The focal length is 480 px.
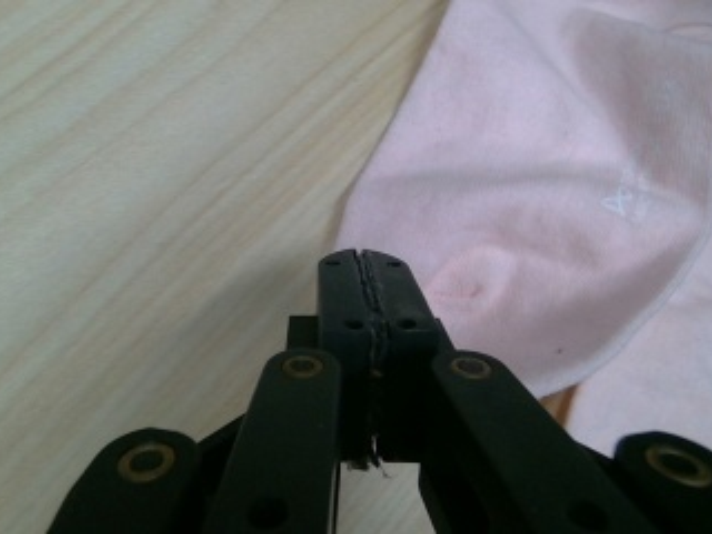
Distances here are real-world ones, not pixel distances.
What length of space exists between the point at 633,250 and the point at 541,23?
74 mm

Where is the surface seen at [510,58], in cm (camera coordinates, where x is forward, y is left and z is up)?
(14.6, -4.6, 6.2)

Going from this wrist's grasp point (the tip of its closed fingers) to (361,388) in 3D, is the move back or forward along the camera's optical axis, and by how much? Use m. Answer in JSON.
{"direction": "back", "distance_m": 0.039}

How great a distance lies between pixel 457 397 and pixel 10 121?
111 millimetres

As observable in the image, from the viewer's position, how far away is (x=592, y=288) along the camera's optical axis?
136mm

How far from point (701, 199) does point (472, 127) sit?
0.243ft

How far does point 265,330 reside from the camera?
11.1 cm

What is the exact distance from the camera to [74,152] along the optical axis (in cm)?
10.5

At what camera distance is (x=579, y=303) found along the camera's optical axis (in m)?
0.134

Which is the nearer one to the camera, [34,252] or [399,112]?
[34,252]

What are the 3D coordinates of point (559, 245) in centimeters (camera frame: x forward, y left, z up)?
(13.6, -5.5, 0.6)

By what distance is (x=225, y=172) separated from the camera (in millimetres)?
115

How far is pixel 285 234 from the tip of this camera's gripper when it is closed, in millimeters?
24

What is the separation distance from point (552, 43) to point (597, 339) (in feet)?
0.297

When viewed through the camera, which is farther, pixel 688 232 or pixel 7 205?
pixel 688 232

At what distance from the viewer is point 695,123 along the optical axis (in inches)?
6.11

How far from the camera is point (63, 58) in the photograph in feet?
0.354

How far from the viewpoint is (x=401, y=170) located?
12.9 cm

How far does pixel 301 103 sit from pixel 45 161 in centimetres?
6.3

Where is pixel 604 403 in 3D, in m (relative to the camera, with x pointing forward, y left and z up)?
(0.127, -0.063, -0.035)

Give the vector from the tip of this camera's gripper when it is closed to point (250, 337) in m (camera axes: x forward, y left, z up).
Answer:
(-0.003, 0.026, -0.010)

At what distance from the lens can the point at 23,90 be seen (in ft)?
0.341

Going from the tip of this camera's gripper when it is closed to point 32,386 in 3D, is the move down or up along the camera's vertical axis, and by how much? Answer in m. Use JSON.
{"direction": "down", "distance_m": 0.019}

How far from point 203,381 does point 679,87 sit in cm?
16.5

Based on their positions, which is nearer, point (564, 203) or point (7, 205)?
point (7, 205)
